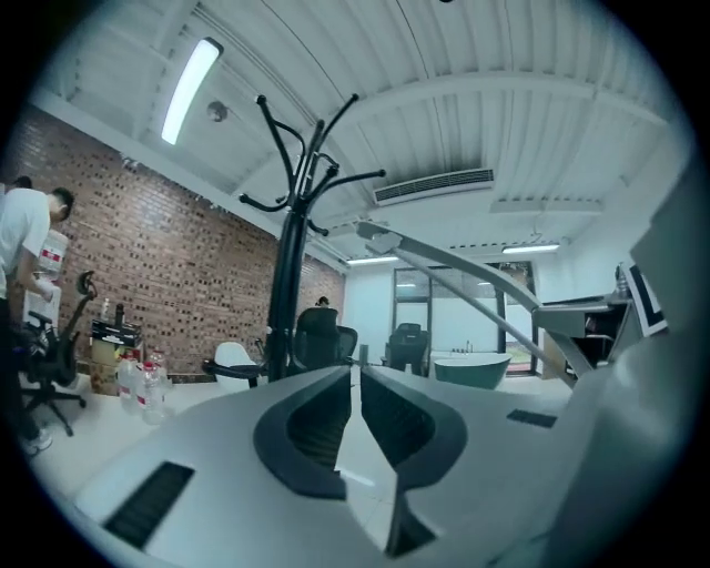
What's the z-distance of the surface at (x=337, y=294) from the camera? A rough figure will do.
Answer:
23 ft
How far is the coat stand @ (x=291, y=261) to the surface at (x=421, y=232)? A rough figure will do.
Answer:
17 ft
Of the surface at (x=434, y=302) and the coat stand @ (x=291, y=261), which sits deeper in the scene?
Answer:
The surface at (x=434, y=302)
